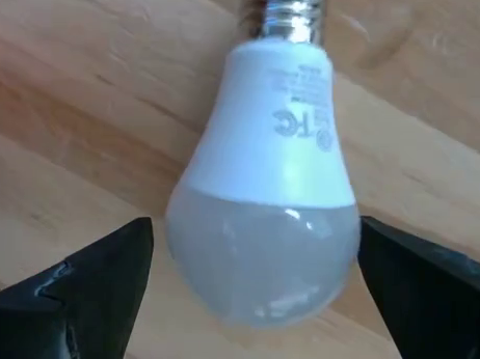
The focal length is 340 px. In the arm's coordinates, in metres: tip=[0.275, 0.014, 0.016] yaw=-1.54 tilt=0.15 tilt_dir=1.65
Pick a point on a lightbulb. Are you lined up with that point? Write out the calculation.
Lightbulb: pixel (271, 183)
Spot straight below the gripper: (256, 230)
Offset right in the image ≈ 0.005 m
Offset up in the image ≈ 0.023 m
Image right, in the arm's axes = (cos(yaw), sin(yaw)) = (cos(-1.54), sin(-1.54)) = (0.031, -1.000)
Image up, in the arm's axes = (-sin(yaw), cos(yaw)) = (1.000, 0.031)
Move = offset right × image right + offset up × image up = 0.005 × (0.031, -1.000) + 0.023 × (1.000, 0.031) = (0.023, -0.004) m
Target = tip + move = (0.275, 0.014) + (0.023, -0.004) = (0.298, 0.010) m
Length of the move = √(0.023² + (-0.004)²) = 0.023 m
Lined up (within 0.02 m)? 0.023 ≥ 0.02, so no
